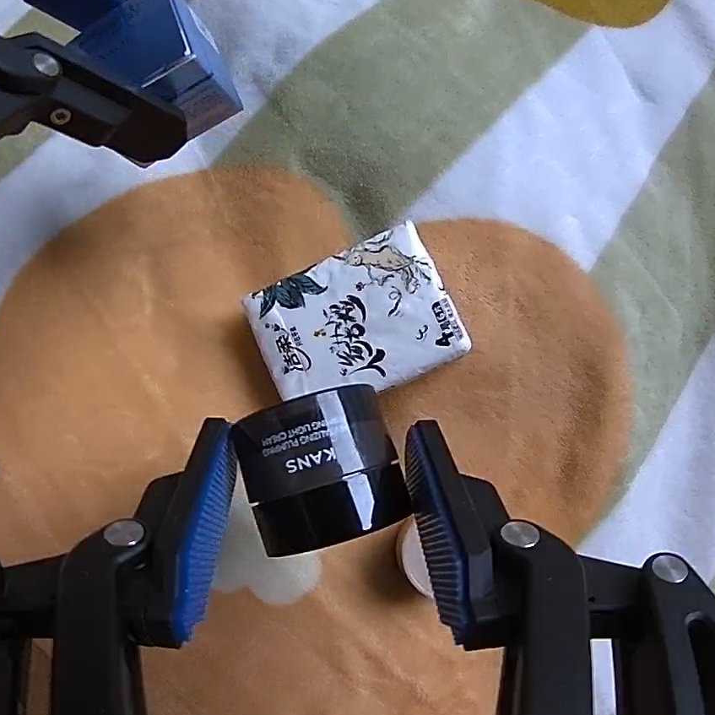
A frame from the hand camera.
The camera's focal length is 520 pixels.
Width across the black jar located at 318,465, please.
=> 0.034 metres
